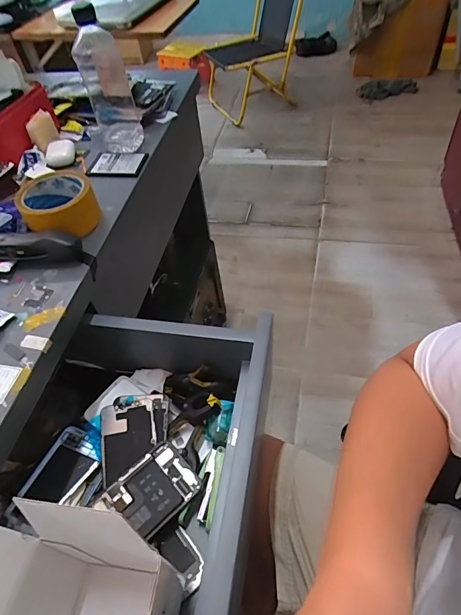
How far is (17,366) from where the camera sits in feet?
1.338

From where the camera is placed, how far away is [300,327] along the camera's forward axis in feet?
4.289

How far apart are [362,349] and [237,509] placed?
0.934 meters

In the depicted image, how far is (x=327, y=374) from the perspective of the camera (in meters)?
1.184

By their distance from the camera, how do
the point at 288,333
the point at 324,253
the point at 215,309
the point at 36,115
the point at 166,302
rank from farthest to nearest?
the point at 324,253, the point at 288,333, the point at 215,309, the point at 166,302, the point at 36,115

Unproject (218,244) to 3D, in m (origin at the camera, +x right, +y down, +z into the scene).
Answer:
(-0.047, -0.252, 1.589)

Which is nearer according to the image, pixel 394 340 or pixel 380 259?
pixel 394 340

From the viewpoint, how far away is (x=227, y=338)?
0.474 m

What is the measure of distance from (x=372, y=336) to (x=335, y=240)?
46.3cm

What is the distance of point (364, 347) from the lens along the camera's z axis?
4.066ft

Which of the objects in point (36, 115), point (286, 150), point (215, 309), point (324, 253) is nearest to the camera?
point (36, 115)

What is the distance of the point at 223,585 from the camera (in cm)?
37.5

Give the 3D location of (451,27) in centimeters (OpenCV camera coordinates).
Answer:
(119.9, -151.1, 216.2)

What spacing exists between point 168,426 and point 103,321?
15.5 centimetres

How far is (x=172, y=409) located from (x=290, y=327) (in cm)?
81.3

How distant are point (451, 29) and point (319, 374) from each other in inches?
86.51

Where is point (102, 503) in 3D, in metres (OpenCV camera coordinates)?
(-0.143, 0.219, 0.444)

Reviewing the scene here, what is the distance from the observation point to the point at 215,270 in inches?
44.32

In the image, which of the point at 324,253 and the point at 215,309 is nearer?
the point at 215,309

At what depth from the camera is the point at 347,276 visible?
139.9cm

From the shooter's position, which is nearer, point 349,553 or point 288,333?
point 349,553

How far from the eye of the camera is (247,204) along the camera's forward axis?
1785mm

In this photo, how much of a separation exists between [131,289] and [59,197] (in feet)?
1.306
